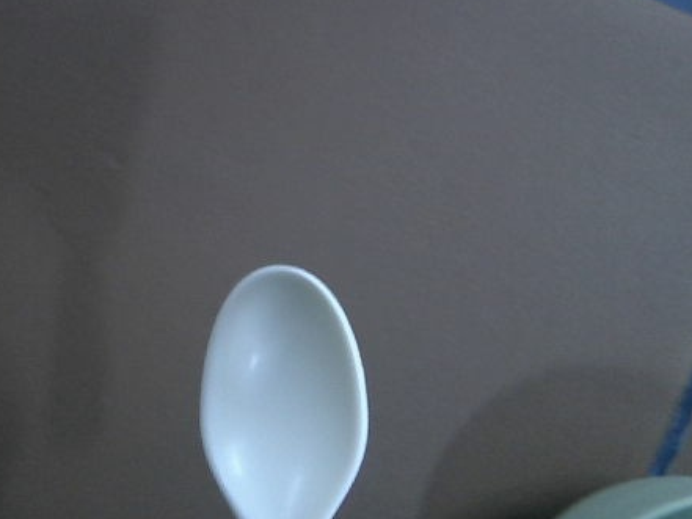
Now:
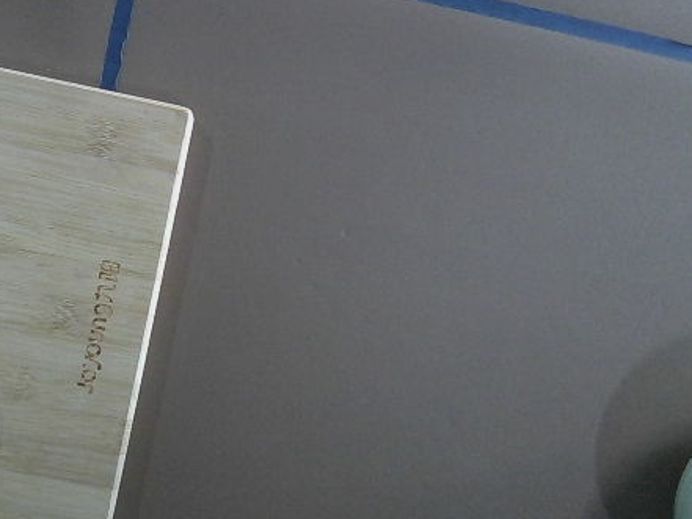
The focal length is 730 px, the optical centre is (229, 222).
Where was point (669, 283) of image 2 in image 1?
[557, 292]
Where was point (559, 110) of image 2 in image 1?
[445, 31]
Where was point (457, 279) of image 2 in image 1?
[270, 250]
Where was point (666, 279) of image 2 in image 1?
[554, 287]
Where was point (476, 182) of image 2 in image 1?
[315, 116]
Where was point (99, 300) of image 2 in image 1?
out of view
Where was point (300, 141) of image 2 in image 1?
[66, 18]
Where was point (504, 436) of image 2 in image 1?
hidden
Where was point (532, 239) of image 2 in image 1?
[382, 207]
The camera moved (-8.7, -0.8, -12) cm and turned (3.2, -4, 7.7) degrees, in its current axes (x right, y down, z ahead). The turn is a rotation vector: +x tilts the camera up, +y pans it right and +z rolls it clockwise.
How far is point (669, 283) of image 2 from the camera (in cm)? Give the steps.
In image 1: (557, 292)
Lens distortion: small
Corrected for the turn = (557, 292) rotated by (-3.2, 4, -7.7) degrees = (632, 286)
Disparity in x = 632 - 669 = -37 px
Pixels from centre = 632 - 229 = 403 px
Depth = (focal length × move right - pixels from centre × move ahead) / disparity = (730 × (-8.7) - 403 × (-12)) / (-37) = (-6351 - (-4836)) / (-37) = -1515 / (-37) = 40.9 cm
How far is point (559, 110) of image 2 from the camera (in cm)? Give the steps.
In image 1: (445, 31)
Lens distortion: small
Corrected for the turn = (445, 31) rotated by (-3.2, 4, -7.7) degrees = (473, 39)
Disparity in x = 473 - 559 = -86 px
Pixels from centre = 473 - 229 = 244 px
Depth = (focal length × move right - pixels from centre × move ahead) / disparity = (730 × (-8.7) - 244 × (-12)) / (-86) = (-6351 - (-2928)) / (-86) = -3423 / (-86) = 39.8 cm
